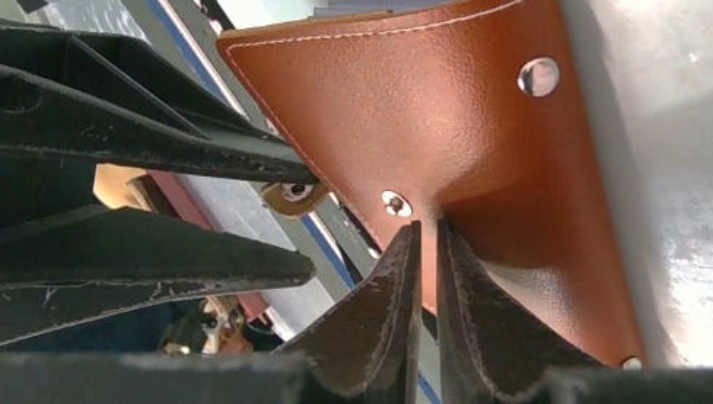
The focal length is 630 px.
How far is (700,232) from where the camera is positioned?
3.98 inches

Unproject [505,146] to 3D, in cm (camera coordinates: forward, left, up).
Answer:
(10.8, -2.6, 1.0)

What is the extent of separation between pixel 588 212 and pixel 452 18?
0.151 feet

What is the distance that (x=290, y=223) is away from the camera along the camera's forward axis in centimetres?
35.0

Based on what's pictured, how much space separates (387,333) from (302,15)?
124mm

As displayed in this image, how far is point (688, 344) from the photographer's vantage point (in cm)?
12.3

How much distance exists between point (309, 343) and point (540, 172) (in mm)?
52

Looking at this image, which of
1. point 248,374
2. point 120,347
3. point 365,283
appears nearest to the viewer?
point 248,374

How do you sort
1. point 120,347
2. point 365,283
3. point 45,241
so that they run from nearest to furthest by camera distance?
point 365,283 → point 45,241 → point 120,347

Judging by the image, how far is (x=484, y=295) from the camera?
0.322 ft

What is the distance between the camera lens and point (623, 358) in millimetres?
137

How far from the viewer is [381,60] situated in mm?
111

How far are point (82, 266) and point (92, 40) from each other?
2.64 inches

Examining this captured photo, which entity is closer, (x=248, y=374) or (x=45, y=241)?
(x=248, y=374)

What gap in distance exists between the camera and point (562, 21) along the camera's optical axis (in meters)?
0.097

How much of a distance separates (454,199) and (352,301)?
41mm

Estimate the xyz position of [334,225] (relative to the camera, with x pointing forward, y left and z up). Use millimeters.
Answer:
(290, 9, -10)

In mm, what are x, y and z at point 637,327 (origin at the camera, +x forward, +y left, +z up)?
(135, -63, -28)

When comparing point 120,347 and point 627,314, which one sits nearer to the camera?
point 627,314

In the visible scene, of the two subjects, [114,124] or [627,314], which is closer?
[627,314]

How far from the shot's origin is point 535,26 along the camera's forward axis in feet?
0.308

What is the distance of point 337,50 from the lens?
0.385 ft

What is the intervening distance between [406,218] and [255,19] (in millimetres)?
107
